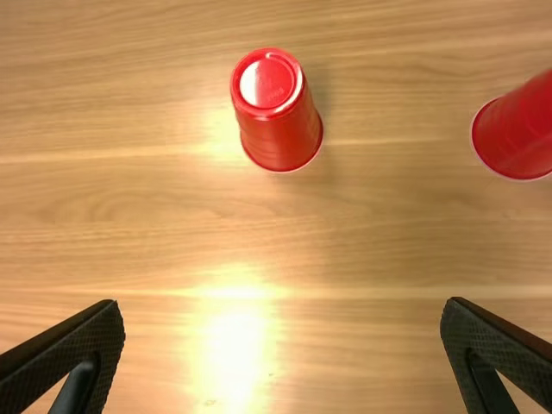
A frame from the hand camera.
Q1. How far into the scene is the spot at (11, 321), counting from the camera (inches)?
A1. about 15.2 in

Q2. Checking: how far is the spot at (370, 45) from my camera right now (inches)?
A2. about 15.4 in

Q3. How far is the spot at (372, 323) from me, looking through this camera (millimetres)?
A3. about 343 mm

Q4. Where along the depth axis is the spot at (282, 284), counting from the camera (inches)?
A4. about 14.2 in

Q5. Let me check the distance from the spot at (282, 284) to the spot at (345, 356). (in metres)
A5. about 0.096 m

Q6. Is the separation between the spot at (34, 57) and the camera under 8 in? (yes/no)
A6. no

